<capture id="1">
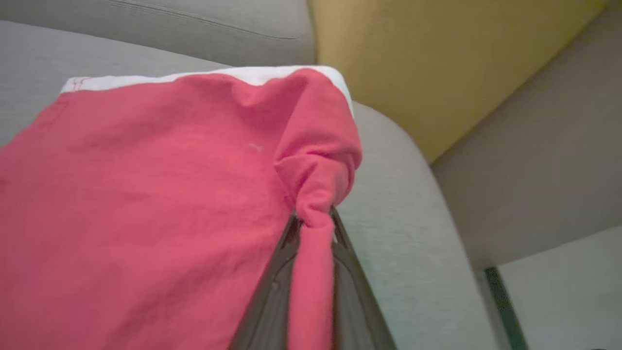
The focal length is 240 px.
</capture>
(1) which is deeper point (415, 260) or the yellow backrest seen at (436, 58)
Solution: Of point (415, 260) and the yellow backrest seen at (436, 58), the camera is farther from the yellow backrest seen at (436, 58).
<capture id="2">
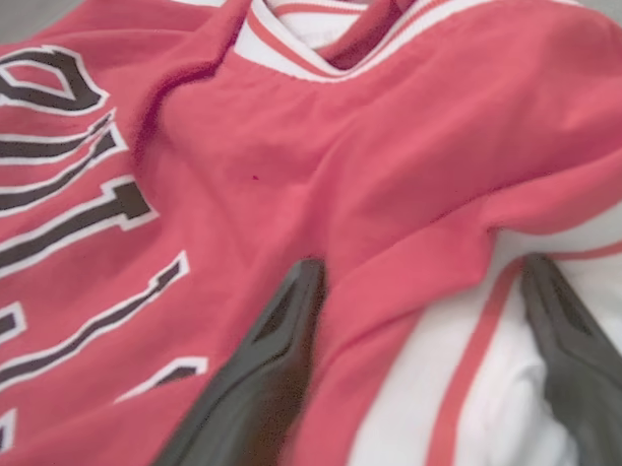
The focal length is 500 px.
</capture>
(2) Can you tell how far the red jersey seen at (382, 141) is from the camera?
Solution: The z-distance from the camera to the red jersey seen at (382, 141) is 101 mm.
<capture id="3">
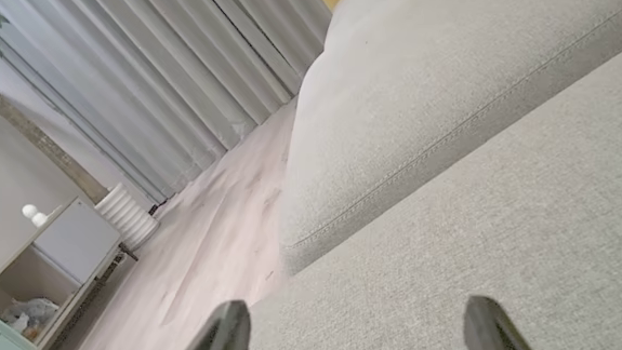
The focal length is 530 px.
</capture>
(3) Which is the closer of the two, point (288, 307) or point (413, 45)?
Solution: Comparing point (288, 307) and point (413, 45), the smaller distance from the camera belongs to point (288, 307).
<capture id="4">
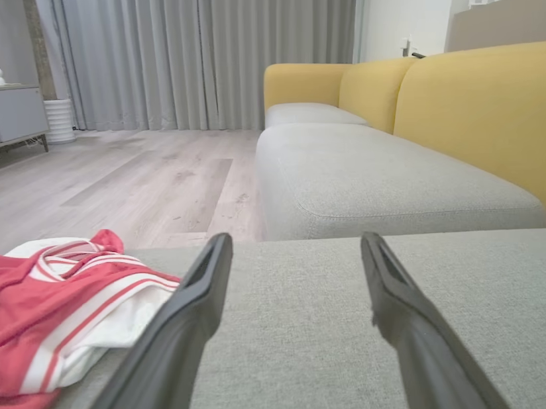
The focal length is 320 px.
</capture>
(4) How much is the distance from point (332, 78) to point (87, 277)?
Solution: The Euclidean distance from point (332, 78) to point (87, 277) measures 2703 mm.
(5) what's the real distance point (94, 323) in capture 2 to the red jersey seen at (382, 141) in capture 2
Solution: The red jersey seen at (382, 141) in capture 2 lies at a distance from point (94, 323) in capture 2 of about 81 mm.
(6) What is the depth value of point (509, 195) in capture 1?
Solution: Relative to the camera, point (509, 195) in capture 1 sits at a depth of 405 mm.
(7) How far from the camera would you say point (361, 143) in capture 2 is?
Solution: As far as I can tell, point (361, 143) in capture 2 is 104 mm from the camera.
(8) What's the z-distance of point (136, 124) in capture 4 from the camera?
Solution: Point (136, 124) in capture 4 is at a depth of 3575 mm.
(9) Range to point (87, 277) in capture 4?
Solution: As far as I can tell, point (87, 277) in capture 4 is 264 mm from the camera.
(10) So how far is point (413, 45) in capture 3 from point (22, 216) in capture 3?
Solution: In the real scene, point (413, 45) in capture 3 and point (22, 216) in capture 3 are separated by 2990 mm, point to point.
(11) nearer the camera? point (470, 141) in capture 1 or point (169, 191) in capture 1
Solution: Comparing point (470, 141) in capture 1 and point (169, 191) in capture 1, the smaller distance from the camera belongs to point (169, 191) in capture 1.
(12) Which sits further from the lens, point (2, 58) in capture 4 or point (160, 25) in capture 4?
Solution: Between point (160, 25) in capture 4 and point (2, 58) in capture 4, the more distant from the lens is point (160, 25) in capture 4.
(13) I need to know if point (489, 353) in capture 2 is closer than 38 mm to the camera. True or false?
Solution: False
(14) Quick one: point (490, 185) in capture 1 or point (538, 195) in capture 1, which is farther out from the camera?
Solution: Seen from the camera, of point (538, 195) in capture 1 and point (490, 185) in capture 1 the further one is point (490, 185) in capture 1.
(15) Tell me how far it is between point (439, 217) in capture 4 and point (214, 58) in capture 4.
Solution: The distance separating point (439, 217) in capture 4 and point (214, 58) in capture 4 is roughly 3303 mm.
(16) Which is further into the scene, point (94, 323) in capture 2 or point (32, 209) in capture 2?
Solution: Comparing point (94, 323) in capture 2 with point (32, 209) in capture 2, the object at greater depth is point (32, 209) in capture 2.
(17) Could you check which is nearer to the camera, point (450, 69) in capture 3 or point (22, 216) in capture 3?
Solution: Point (450, 69) in capture 3 and point (22, 216) in capture 3 differ in depth, and the closer of them is point (450, 69) in capture 3.
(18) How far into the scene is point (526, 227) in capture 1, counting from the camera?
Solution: Relative to the camera, point (526, 227) in capture 1 sits at a depth of 416 mm.
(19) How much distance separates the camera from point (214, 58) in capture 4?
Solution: In camera coordinates, point (214, 58) in capture 4 has a depth of 3392 mm.
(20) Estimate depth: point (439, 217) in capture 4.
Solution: Along the camera's viewing axis, point (439, 217) in capture 4 is 602 mm out.
